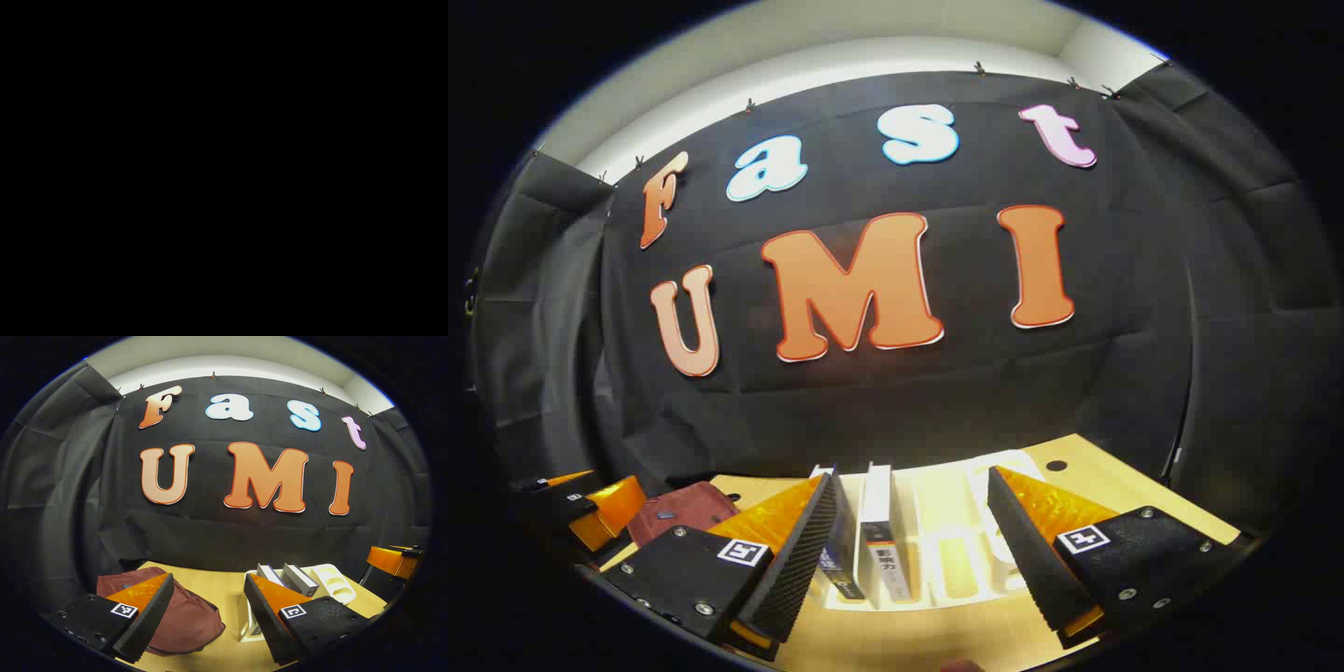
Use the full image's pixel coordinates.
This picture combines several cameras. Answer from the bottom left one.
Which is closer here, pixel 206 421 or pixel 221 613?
pixel 221 613

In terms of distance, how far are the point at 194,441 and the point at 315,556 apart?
87.6 centimetres

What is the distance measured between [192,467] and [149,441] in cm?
29.4

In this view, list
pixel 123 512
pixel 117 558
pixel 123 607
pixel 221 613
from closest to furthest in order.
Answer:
pixel 123 607 < pixel 221 613 < pixel 117 558 < pixel 123 512

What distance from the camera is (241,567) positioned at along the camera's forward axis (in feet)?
2.30

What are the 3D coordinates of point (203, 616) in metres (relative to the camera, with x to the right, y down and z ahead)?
(-0.045, 0.353, 0.298)

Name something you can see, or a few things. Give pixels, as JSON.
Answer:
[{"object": "schoolbag", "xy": [190, 621]}]

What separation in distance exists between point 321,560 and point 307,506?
0.36 m

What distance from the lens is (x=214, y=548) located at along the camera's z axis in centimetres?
68.3

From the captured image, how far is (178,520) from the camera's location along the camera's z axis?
25.99 inches

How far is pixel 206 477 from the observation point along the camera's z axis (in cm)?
63.1

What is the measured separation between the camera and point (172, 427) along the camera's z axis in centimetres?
62.3

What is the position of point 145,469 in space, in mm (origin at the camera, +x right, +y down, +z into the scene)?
(-371, -191, 630)

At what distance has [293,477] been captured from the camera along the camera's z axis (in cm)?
59.1

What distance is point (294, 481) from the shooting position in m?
0.59

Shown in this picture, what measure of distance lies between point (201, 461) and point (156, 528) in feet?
1.37

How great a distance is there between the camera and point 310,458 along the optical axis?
55.7cm

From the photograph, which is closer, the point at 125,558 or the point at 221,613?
the point at 221,613
